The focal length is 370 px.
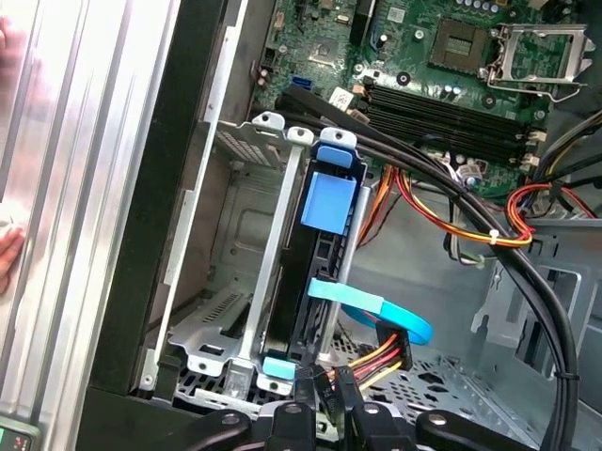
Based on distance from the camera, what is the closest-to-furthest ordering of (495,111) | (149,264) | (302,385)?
(302,385)
(149,264)
(495,111)

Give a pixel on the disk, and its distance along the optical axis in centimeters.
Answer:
(295, 272), 18.4 centimeters

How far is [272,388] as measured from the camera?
18.0cm

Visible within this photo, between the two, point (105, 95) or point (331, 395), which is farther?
point (105, 95)

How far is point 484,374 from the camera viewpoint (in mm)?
311

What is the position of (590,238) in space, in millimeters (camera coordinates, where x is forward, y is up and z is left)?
(233, -5, -183)

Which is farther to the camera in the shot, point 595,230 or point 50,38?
point 50,38

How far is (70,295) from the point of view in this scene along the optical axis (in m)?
0.343

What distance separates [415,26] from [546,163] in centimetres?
15.9

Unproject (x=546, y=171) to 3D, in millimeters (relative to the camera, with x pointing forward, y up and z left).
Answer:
(303, 48, -202)

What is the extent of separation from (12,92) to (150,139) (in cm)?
28.2

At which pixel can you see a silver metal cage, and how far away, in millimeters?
[240,216], 334 millimeters

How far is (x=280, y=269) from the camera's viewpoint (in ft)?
0.606

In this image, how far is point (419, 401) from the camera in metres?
0.239

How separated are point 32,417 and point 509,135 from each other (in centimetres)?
49.8

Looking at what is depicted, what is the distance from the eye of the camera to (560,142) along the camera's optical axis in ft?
1.011

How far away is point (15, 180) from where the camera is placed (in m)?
0.343

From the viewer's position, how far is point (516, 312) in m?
0.275

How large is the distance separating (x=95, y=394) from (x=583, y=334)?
26.5 centimetres
